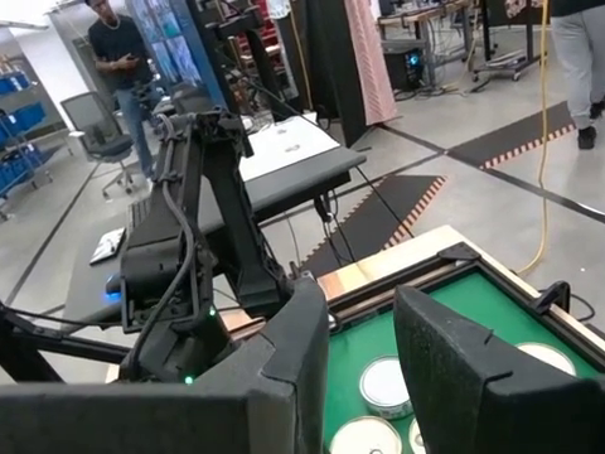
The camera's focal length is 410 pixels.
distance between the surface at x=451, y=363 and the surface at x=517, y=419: 1.9 cm
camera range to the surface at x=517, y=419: 4.9 cm
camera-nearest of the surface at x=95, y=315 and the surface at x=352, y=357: the surface at x=352, y=357
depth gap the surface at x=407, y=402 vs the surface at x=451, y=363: 47.4 cm
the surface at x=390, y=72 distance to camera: 491.8 cm
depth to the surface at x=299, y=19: 375.4 cm
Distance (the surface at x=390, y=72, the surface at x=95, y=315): 477.9 cm
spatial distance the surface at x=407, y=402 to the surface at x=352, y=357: 13.8 cm
